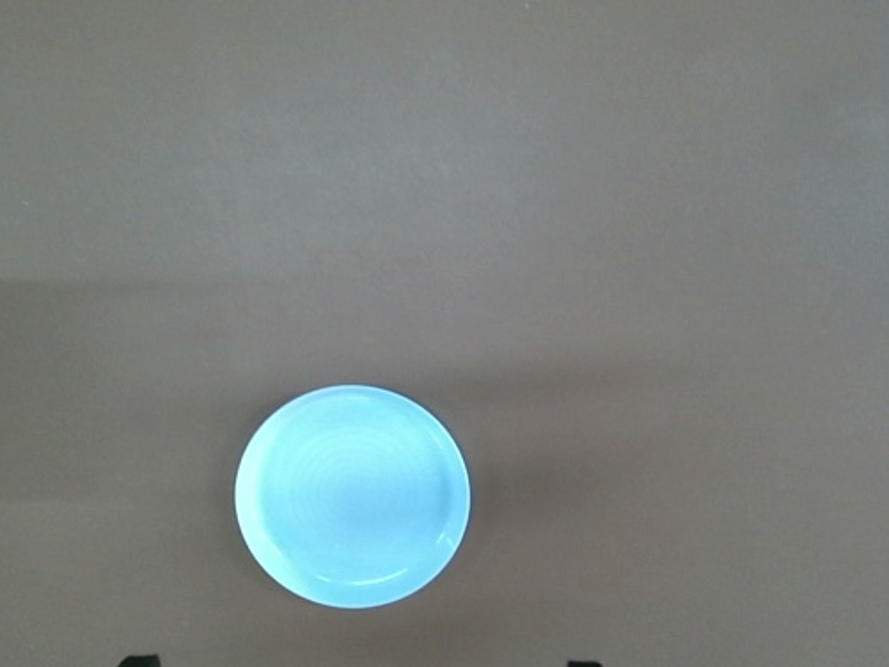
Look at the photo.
Q1. Measure the width of the pale blue plate at pixel (354, 486) from the image. A rough figure will do.
A1. 7 inches

Q2. At what distance from the camera does the pale blue plate at pixel (354, 486) appear? A rough figure will do.
A2. 22 inches

